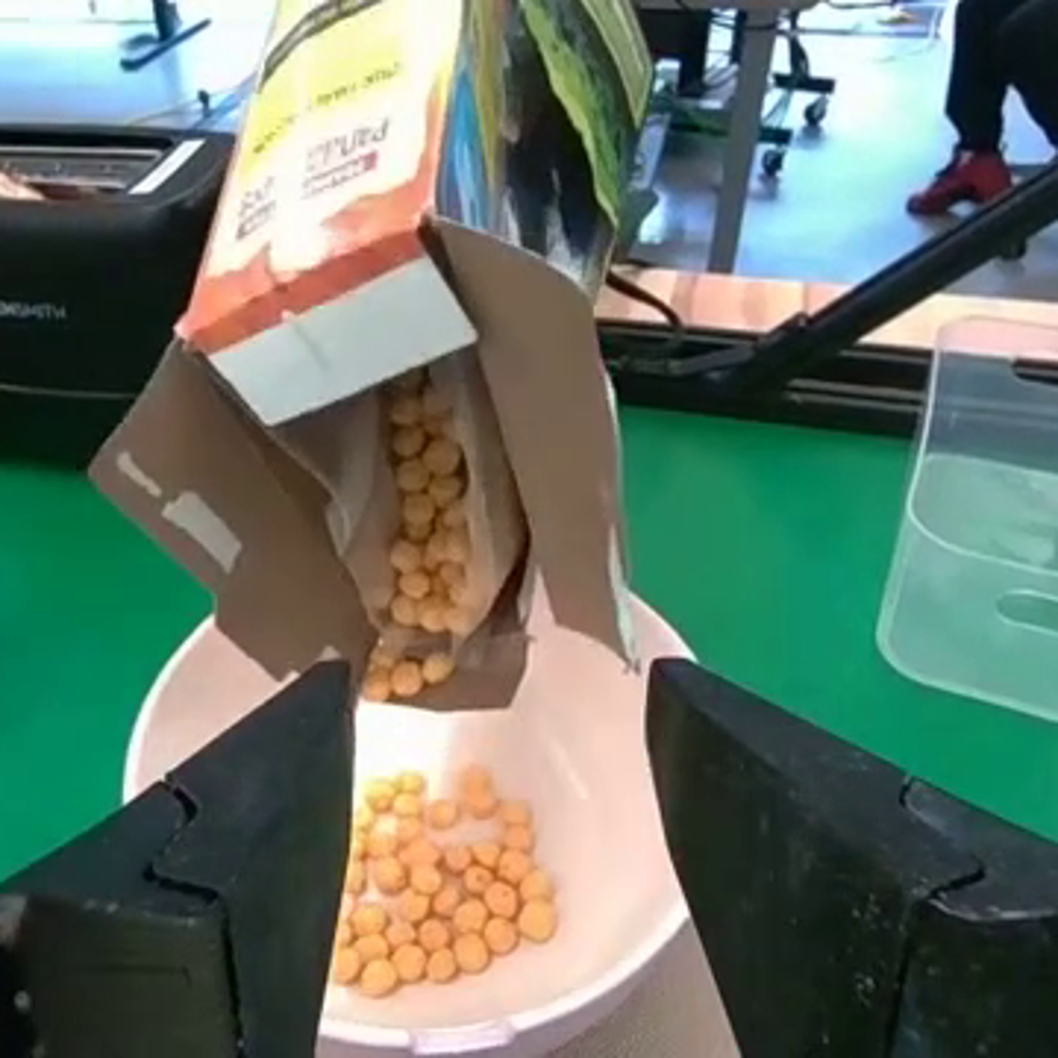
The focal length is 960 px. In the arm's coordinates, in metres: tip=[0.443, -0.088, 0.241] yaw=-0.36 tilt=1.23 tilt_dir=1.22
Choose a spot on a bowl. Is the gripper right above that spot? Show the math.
Bowl: pixel (559, 745)
Spot straight below the gripper: below the image
Error right in the image ≈ 0.037 m
Error up in the image ≈ 0.152 m
Image right, in the arm's axes = (cos(yaw), sin(yaw)) = (cos(-0.36), sin(-0.36)) = (0.936, -0.352)
Image up, in the arm's axes = (-sin(yaw), cos(yaw)) = (0.352, 0.936)
Move = error right · image right + error up · image up = 0.037 · (0.936, -0.352) + 0.152 · (0.352, 0.936) = (0.088, 0.129) m
New position = tip + move = (0.443, -0.088) + (0.088, 0.129) = (0.531, 0.041) m
Length of the move = √(0.088² + 0.129²) = 0.156 m
Lined up (within 0.02 m)? 0.156 ≥ 0.02, so no
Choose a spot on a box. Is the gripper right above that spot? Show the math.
Box: pixel (442, 127)
Spot straight below the gripper: below the image
Error right in the image ≈ -0.006 m
Error up in the image ≈ 0.083 m
Image right, in the arm's axes = (cos(yaw), sin(yaw)) = (cos(-0.36), sin(-0.36)) = (0.936, -0.352)
Image up, in the arm's axes = (-sin(yaw), cos(yaw)) = (0.352, 0.936)
Move = error right · image right + error up · image up = -0.006 · (0.936, -0.352) + 0.083 · (0.352, 0.936) = (0.024, 0.080) m
New position = tip + move = (0.443, -0.088) + (0.024, 0.080) = (0.467, -0.008) m
Length of the move = √(0.024² + 0.080²) = 0.084 m
Lined up (within 0.02 m)? 0.084 ≥ 0.02, so no
